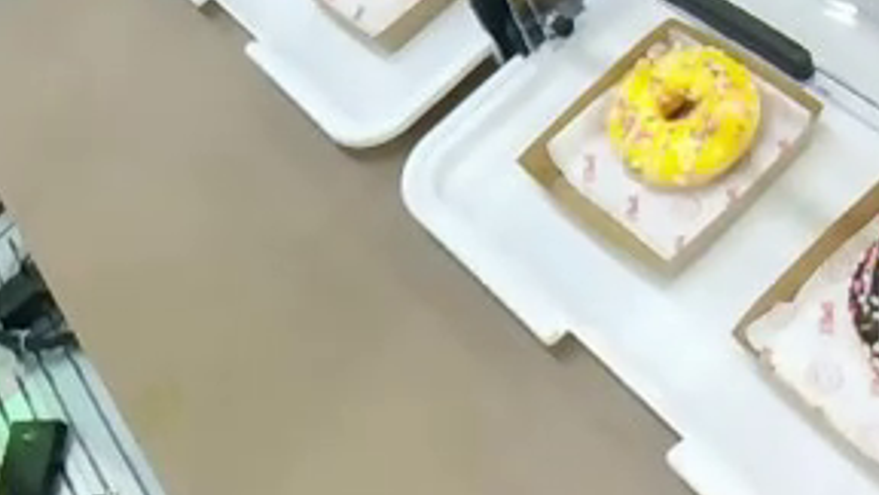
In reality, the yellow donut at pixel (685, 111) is 9.1 centimetres wide.
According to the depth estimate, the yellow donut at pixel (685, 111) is 65.9 centimetres from the camera.
